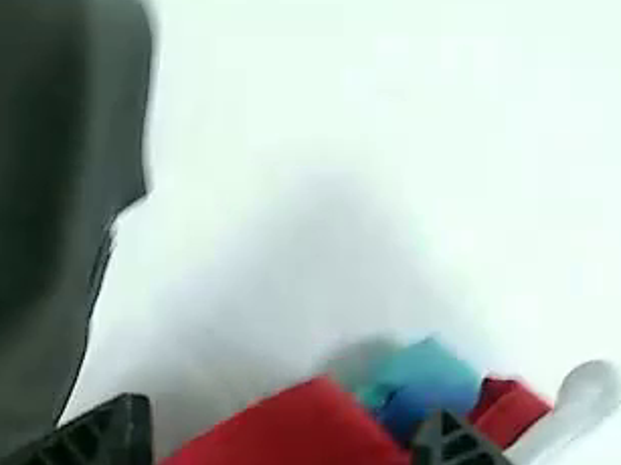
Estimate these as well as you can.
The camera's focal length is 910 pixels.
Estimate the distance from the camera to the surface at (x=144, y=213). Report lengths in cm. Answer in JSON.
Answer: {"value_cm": 26.8}
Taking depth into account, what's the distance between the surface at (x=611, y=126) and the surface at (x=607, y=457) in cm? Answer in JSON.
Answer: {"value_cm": 12.2}
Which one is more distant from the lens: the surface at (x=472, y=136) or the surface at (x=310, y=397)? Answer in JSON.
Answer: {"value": "surface at (x=472, y=136)"}
